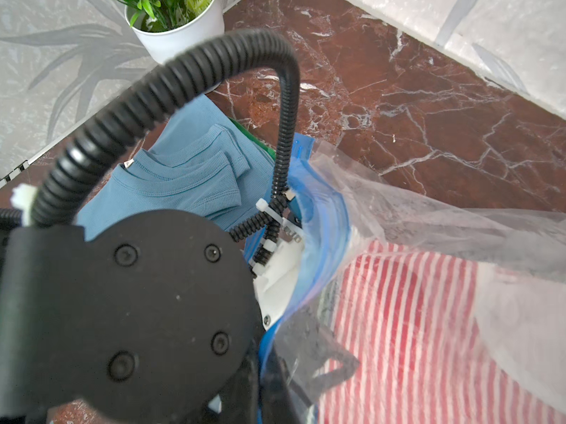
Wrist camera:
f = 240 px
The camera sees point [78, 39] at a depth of 0.383 m.
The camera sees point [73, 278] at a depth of 0.057 m.
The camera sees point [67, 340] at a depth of 0.053 m.
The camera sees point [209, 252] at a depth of 0.083 m.
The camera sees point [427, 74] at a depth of 0.383 m.
